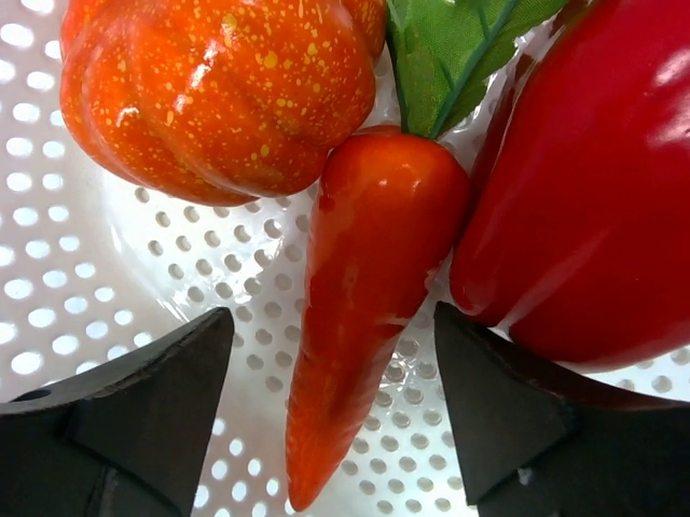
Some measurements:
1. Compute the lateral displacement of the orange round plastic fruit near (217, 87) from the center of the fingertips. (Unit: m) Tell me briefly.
It comes to 0.019m left.
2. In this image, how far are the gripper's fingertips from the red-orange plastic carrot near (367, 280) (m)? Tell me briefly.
roughly 0.035m
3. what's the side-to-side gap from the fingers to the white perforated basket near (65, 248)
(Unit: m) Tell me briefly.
About 0.095m left.
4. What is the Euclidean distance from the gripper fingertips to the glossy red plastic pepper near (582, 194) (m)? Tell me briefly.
My estimate: 0.091m.
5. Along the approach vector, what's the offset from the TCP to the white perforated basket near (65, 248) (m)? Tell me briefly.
0.019m.
